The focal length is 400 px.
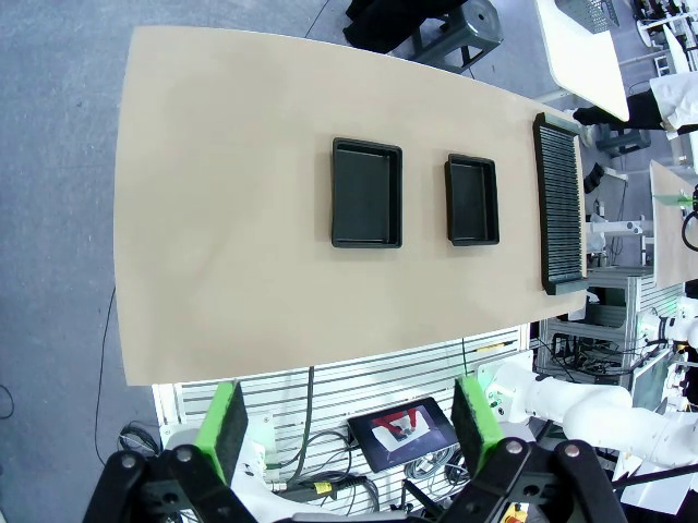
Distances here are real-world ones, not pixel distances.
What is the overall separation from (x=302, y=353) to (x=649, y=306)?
1.976m

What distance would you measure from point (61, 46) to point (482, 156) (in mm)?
1576

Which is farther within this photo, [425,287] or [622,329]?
[622,329]

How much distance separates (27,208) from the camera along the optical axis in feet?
3.538

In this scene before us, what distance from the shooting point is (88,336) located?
1.205m

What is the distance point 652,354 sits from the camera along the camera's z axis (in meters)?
1.650

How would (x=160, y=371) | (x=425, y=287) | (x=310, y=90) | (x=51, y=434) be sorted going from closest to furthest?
(x=160, y=371) → (x=310, y=90) → (x=425, y=287) → (x=51, y=434)

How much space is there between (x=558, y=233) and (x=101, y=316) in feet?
4.951

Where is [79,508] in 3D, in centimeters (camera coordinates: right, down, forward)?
(-115.5, 103.3, 115.6)

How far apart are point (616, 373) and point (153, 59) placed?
236.0 centimetres

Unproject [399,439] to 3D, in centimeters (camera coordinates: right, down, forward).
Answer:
(11.6, 39.8, 84.0)

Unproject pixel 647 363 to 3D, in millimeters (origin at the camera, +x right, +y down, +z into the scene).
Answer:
(1579, 512, 1613)

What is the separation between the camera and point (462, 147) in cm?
81.4

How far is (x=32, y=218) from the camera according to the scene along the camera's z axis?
3.575 ft

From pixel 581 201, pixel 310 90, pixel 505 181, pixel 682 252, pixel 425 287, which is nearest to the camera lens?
pixel 310 90

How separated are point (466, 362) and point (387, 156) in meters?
0.604

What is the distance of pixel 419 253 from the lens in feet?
2.524

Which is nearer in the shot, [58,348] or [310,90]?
[310,90]

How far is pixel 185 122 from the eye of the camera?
1.840 feet

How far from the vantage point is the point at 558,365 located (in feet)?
6.995

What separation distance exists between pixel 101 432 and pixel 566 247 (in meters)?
1.724

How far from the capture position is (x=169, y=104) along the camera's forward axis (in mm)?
546

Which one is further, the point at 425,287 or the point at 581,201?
the point at 581,201
